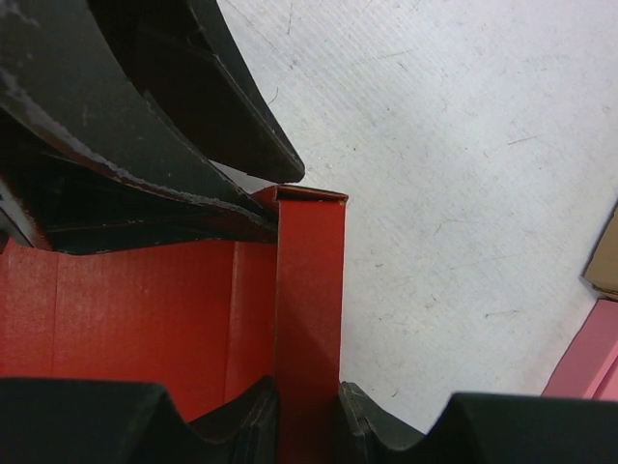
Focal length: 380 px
Looking at this photo, what's the depth of the spot at pixel (500, 232)? Round it. Spell it out.
twenty centimetres
is the spot at pixel (318, 91) more distant from the lens than the spot at pixel (95, 212)
yep
quick check: the spot at pixel (563, 149) or the spot at pixel (199, 384) closer to cam?
the spot at pixel (199, 384)
